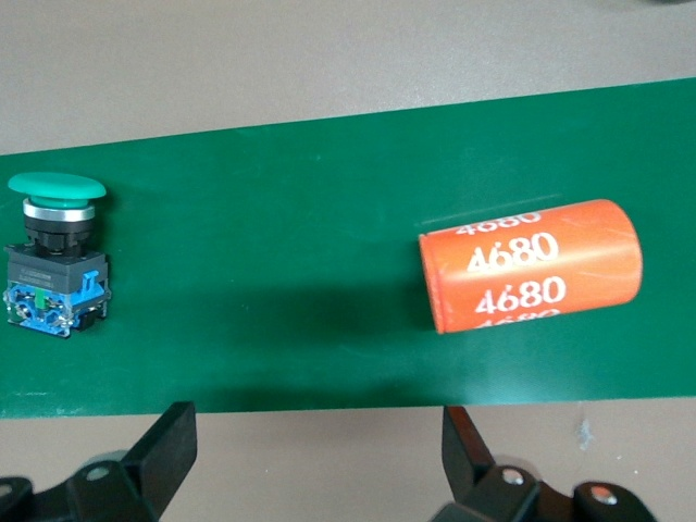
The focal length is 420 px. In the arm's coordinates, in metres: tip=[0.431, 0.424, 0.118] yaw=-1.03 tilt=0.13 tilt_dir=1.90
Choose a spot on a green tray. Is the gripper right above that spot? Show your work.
Green tray: at (259, 245)
Going straight down, the gripper lands at: (342, 369)
Offset right in the picture ≈ -0.042 m
Offset up in the picture ≈ 0.065 m
Picture right, in the arm's axes = (cos(yaw), sin(yaw)) = (cos(-1.03), sin(-1.03)) = (0.515, -0.857)
Picture up, in the arm's axes = (-sin(yaw), cos(yaw)) = (0.857, 0.515)
Move = offset right × picture right + offset up × picture up = -0.042 × (0.515, -0.857) + 0.065 × (0.857, 0.515) = (0.034, 0.069) m
New position = tip + move = (0.431, 0.424) + (0.034, 0.069) = (0.465, 0.493) m
Distance to move = √(0.034² + 0.069²) = 0.077 m
Lined up (within 0.02 m)? 0.077 ≥ 0.02, so no
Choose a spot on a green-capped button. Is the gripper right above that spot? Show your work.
Green-capped button: at (49, 189)
Going straight down, the gripper lands at: (342, 369)
Offset right in the picture ≈ -0.135 m
Offset up in the picture ≈ 0.093 m
Picture right, in the arm's axes = (cos(yaw), sin(yaw)) = (cos(-1.03), sin(-1.03)) = (0.515, -0.857)
Picture up, in the arm's axes = (-sin(yaw), cos(yaw)) = (0.857, 0.515)
Move = offset right × picture right + offset up × picture up = -0.135 × (0.515, -0.857) + 0.093 × (0.857, 0.515) = (0.010, 0.164) m
New position = tip + move = (0.431, 0.424) + (0.010, 0.164) = (0.441, 0.588) m
Distance to move = √(0.010² + 0.164²) = 0.164 m
Lined up (within 0.02 m)? 0.164 ≥ 0.02, so no
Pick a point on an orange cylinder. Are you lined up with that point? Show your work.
Orange cylinder: at (563, 260)
Going straight down, the gripper lands at: (342, 369)
Offset right in the picture ≈ 0.097 m
Offset up in the picture ≈ 0.058 m
Picture right, in the arm's axes = (cos(yaw), sin(yaw)) = (cos(-1.03), sin(-1.03)) = (0.515, -0.857)
Picture up, in the arm's axes = (-sin(yaw), cos(yaw)) = (0.857, 0.515)
Move = offset right × picture right + offset up × picture up = 0.097 × (0.515, -0.857) + 0.058 × (0.857, 0.515) = (0.100, -0.053) m
New position = tip + move = (0.431, 0.424) + (0.100, -0.053) = (0.531, 0.371) m
Distance to move = √(0.100² + (-0.053)²) = 0.113 m
Lined up (within 0.02 m)? 0.113 ≥ 0.02, so no
